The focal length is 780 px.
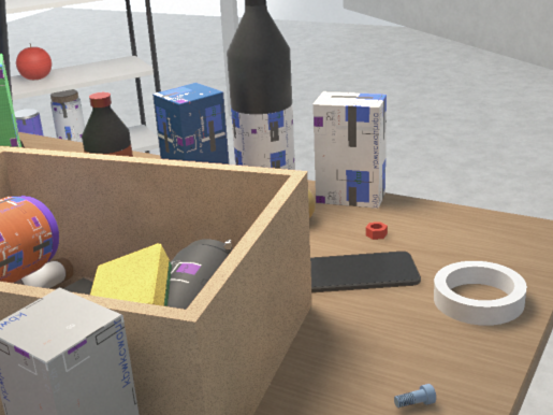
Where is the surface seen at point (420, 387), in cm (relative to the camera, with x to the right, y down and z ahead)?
(13.8, 17.3, 75.4)

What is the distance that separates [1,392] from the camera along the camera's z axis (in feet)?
1.928

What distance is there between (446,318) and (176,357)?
379mm

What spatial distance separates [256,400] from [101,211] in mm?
327

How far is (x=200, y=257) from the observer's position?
2.635 ft

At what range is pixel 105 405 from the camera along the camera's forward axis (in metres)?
0.582

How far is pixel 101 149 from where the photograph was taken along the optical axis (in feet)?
3.577

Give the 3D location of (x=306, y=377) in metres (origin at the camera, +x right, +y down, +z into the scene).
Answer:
(0.031, 0.174, 0.796)

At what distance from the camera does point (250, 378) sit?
730 mm

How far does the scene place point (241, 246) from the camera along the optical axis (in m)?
0.698

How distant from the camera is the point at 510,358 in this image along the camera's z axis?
2.658 ft

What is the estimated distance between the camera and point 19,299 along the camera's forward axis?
2.109ft

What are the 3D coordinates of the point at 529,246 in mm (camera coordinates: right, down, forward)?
(327, 51, 1021)

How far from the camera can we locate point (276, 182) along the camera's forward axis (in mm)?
848
